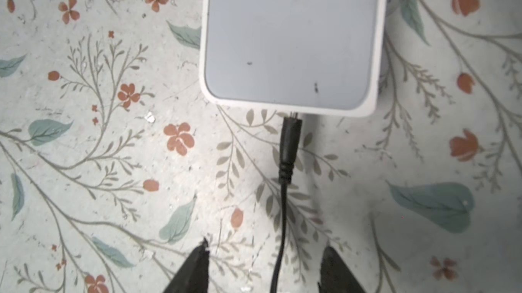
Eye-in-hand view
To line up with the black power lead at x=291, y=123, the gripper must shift right.
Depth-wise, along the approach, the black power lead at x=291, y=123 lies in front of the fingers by 3.2 cm.
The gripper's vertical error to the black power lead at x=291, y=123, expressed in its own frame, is 3.6 cm up.
